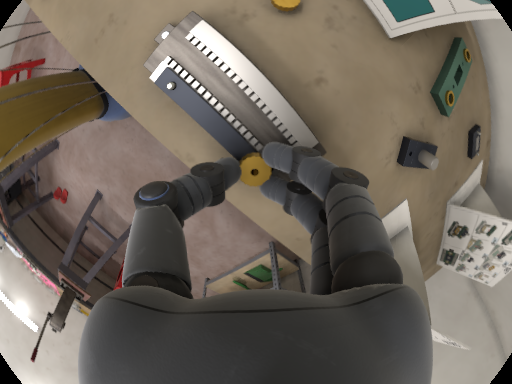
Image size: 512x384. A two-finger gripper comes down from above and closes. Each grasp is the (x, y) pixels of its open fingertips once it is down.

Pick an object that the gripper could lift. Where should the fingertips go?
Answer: [[414, 174], [426, 135]]

